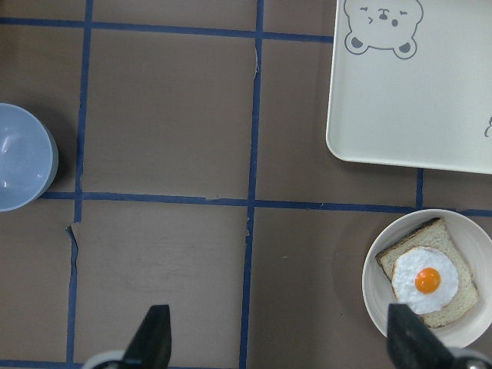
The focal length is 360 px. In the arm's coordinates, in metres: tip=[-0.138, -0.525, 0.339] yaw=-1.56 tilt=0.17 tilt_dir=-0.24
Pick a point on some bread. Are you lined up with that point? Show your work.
Bread: pixel (431, 234)
Where the gripper would land: (249, 239)
Offset right in the image ≈ 0.250 m
Offset up in the image ≈ 0.003 m
Image right, in the arm's axes = (cos(yaw), sin(yaw)) = (cos(-1.56), sin(-1.56)) = (0.011, -1.000)
Image up, in the arm's axes = (-sin(yaw), cos(yaw)) = (1.000, 0.011)
Move = offset right × image right + offset up × image up = 0.250 × (0.011, -1.000) + 0.003 × (1.000, 0.011) = (0.006, -0.250) m
Goal = tip + move = (-0.138, -0.525) + (0.006, -0.250) = (-0.132, -0.775) m
Distance to move = √(0.006² + (-0.250)²) = 0.250 m
Lined up (within 0.02 m)? 0.250 ≥ 0.02, so no
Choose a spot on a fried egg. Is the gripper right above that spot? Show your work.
Fried egg: pixel (424, 282)
Where the gripper would land: (249, 239)
Offset right in the image ≈ 0.232 m
Offset up in the image ≈ -0.060 m
Image right, in the arm's axes = (cos(yaw), sin(yaw)) = (cos(-1.56), sin(-1.56)) = (0.011, -1.000)
Image up, in the arm's axes = (-sin(yaw), cos(yaw)) = (1.000, 0.011)
Move = offset right × image right + offset up × image up = 0.232 × (0.011, -1.000) + (-0.060) × (1.000, 0.011) = (-0.057, -0.233) m
Goal = tip + move = (-0.138, -0.525) + (-0.057, -0.233) = (-0.195, -0.758) m
Distance to move = √((-0.057)² + (-0.233)²) = 0.240 m
Lined up (within 0.02 m)? 0.240 ≥ 0.02, so no
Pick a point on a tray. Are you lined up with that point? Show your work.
Tray: pixel (410, 104)
Where the gripper would land: (249, 239)
Offset right in the image ≈ 0.235 m
Offset up in the image ≈ 0.187 m
Image right, in the arm's axes = (cos(yaw), sin(yaw)) = (cos(-1.56), sin(-1.56)) = (0.011, -1.000)
Image up, in the arm's axes = (-sin(yaw), cos(yaw)) = (1.000, 0.011)
Move = offset right × image right + offset up × image up = 0.235 × (0.011, -1.000) + 0.187 × (1.000, 0.011) = (0.190, -0.233) m
Goal = tip + move = (-0.138, -0.525) + (0.190, -0.233) = (0.052, -0.758) m
Distance to move = √(0.190² + (-0.233)²) = 0.301 m
Lined up (within 0.02 m)? 0.301 ≥ 0.02, so no
